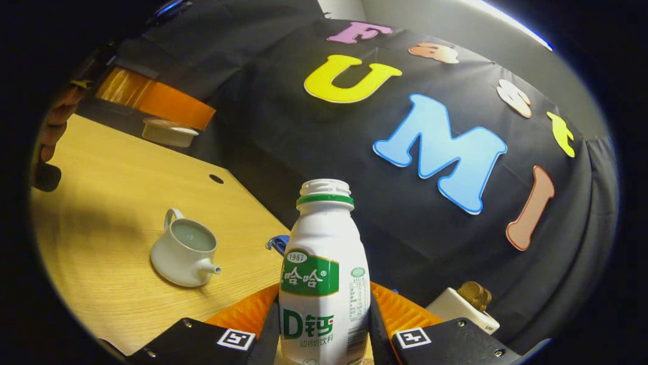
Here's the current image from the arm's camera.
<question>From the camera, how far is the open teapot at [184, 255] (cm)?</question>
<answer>15.7 centimetres</answer>
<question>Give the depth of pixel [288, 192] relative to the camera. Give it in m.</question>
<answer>0.600 metres</answer>
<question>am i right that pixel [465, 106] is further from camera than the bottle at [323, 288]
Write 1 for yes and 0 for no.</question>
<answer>1</answer>
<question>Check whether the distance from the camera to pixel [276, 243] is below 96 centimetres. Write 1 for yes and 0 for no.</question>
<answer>1</answer>
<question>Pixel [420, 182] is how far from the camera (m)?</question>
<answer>0.465 metres</answer>
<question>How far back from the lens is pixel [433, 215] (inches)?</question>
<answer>17.3 inches</answer>
